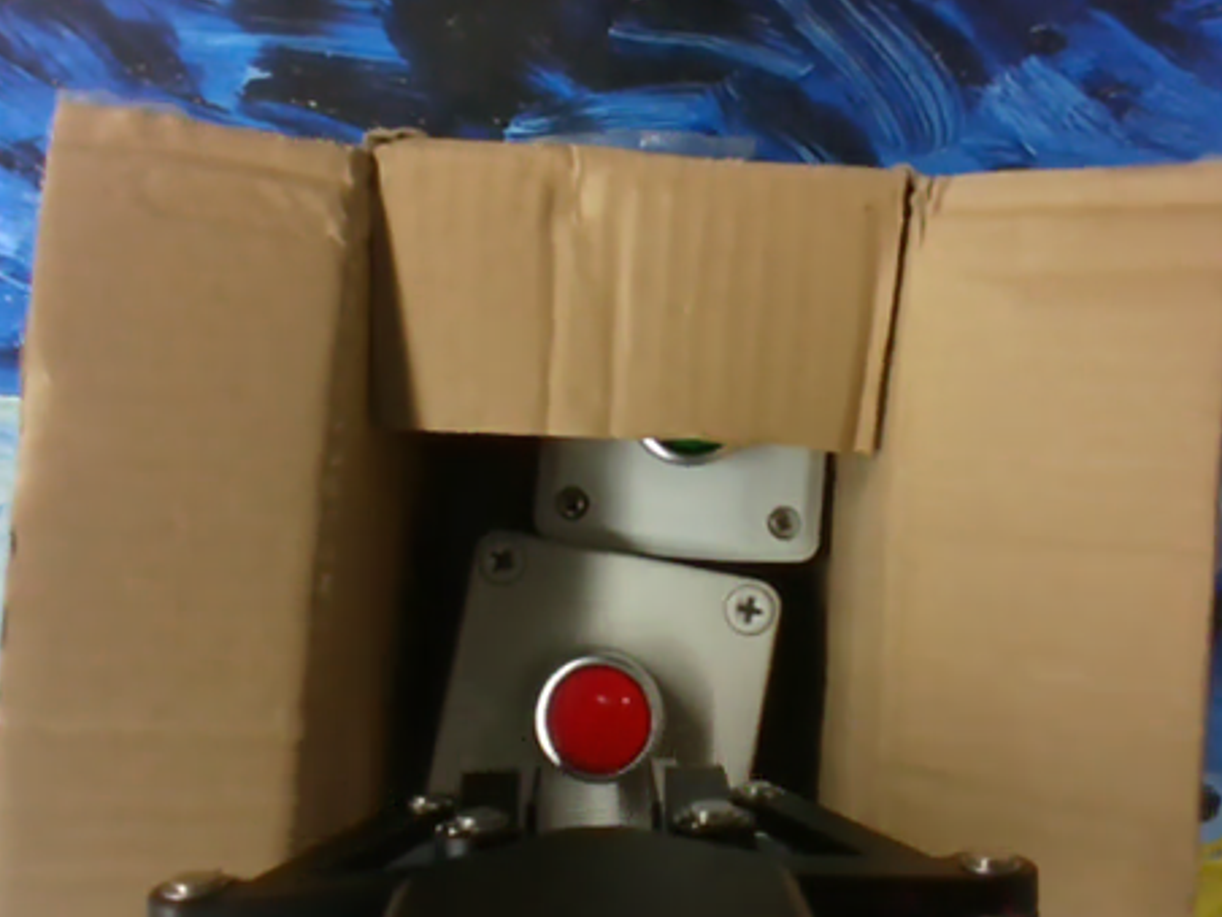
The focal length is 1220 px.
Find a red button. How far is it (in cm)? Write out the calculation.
Pixel: (598, 720)
Opposite edges: (597, 664), (597, 774)
Apparent size = 774 - 664 = 110 px
Real size ≈ 2.4 cm
Distance = focal length * real size / apparent size = 1220 * 2.4 / 110 = 26.6 cm
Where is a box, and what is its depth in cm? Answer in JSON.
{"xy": [317, 298], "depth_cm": 23.0}
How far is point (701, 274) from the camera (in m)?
0.25
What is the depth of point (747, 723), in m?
0.28
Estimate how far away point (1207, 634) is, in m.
0.20
